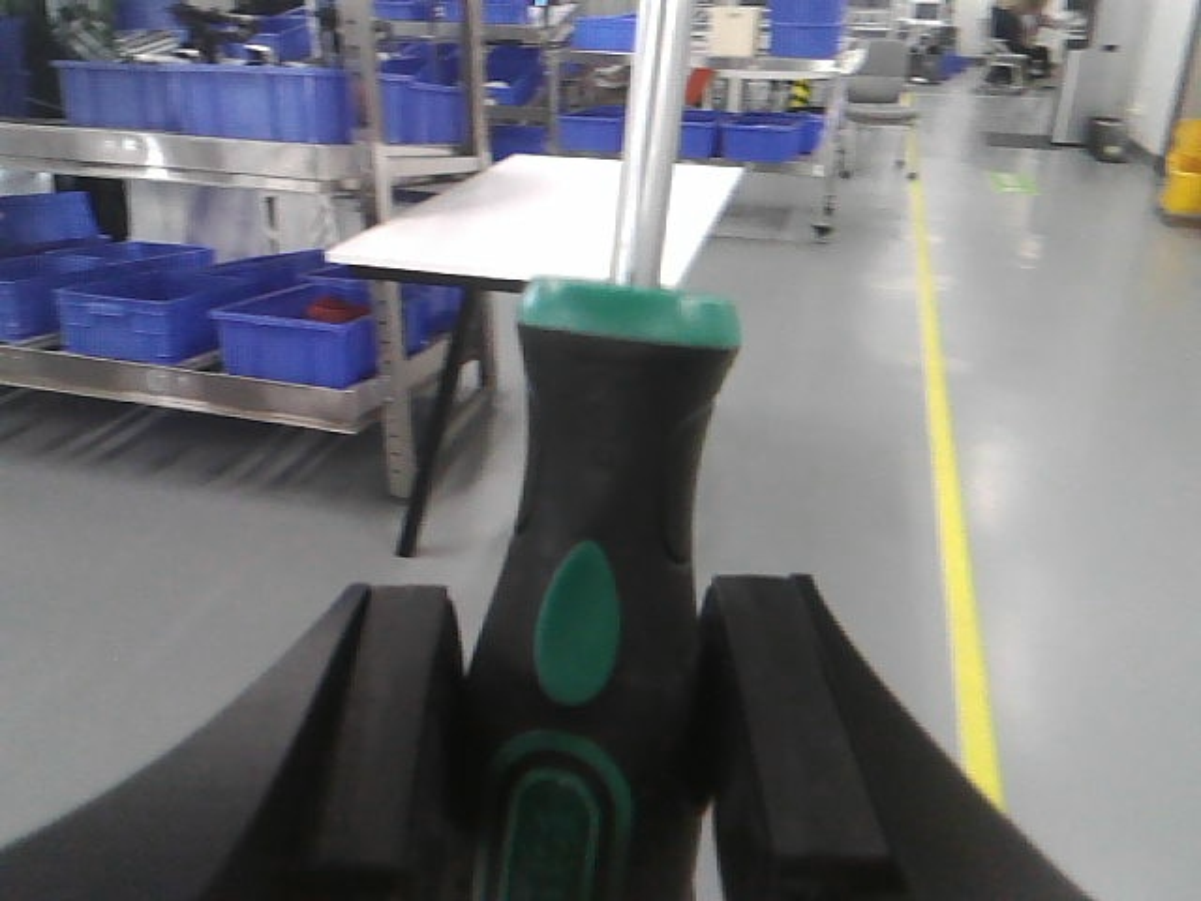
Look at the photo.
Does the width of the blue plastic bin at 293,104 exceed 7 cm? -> Yes.
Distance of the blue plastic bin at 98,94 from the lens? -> 209.3 cm.
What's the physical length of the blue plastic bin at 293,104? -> 33.2 cm.
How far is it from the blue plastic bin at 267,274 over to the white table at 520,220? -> 90.5 cm.
